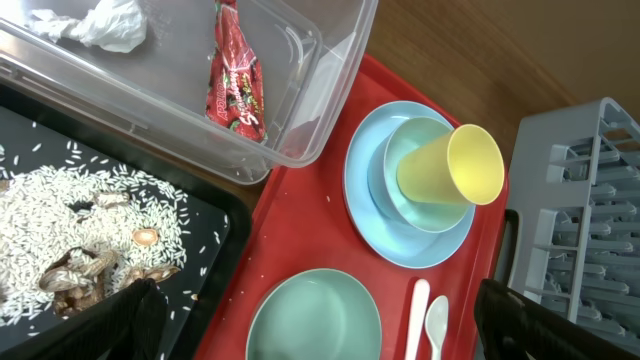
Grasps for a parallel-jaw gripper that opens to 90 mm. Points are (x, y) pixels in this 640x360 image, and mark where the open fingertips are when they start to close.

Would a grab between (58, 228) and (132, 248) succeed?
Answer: No

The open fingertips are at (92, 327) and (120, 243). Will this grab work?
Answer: No

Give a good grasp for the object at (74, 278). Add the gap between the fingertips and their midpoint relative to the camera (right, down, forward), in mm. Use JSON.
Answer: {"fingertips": [[59, 323], [96, 237]], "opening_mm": 61, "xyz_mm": [-174, 70, 231]}

